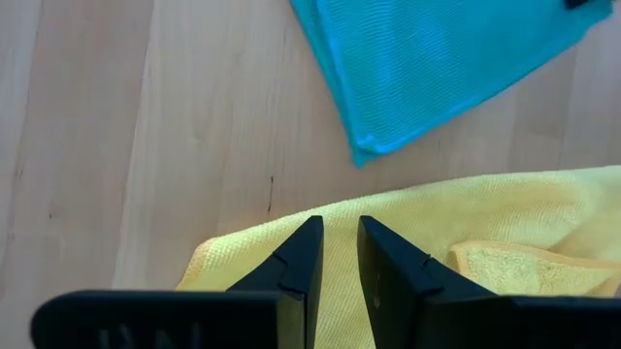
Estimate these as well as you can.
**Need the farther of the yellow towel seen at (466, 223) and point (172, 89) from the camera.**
yellow towel seen at (466, 223)

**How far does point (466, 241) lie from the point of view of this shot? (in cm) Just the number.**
19.7

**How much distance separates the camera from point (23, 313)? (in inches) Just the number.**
6.0

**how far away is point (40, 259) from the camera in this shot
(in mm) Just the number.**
154

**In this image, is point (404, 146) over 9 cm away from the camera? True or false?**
True

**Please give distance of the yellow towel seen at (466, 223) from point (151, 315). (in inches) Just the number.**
7.9

